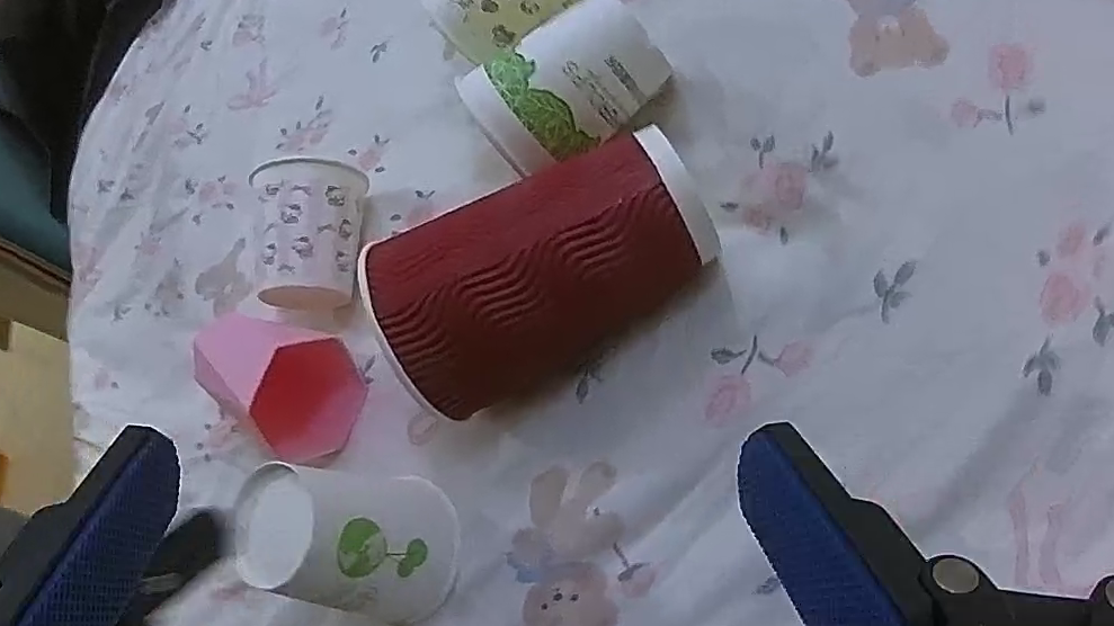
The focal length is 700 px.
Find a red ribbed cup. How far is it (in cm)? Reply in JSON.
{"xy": [495, 296], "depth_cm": 25.0}
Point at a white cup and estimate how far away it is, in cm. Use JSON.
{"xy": [370, 546], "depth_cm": 24.5}
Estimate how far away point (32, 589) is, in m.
0.065
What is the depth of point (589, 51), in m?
0.283
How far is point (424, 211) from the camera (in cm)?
38.3
